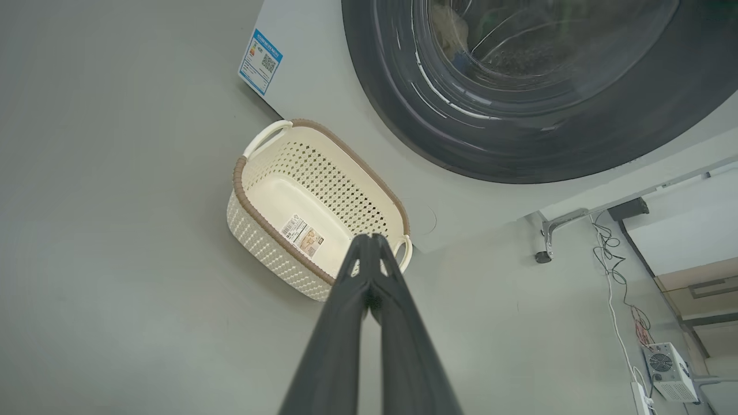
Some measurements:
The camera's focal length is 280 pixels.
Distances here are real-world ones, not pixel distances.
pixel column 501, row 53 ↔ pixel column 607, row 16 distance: 13.3 centimetres.
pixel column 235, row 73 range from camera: 63.5 centimetres.
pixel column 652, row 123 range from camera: 32.6 centimetres.
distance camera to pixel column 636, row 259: 261.8 centimetres.
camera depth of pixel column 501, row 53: 42.7 centimetres.
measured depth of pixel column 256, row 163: 46.2 centimetres.
